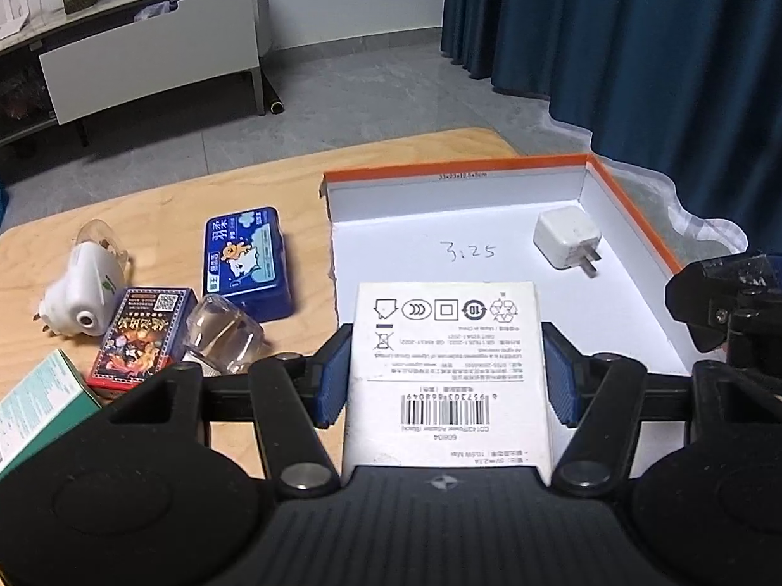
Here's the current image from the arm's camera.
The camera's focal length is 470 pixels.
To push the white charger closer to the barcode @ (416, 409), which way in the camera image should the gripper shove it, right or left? left
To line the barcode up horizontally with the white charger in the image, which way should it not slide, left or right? left
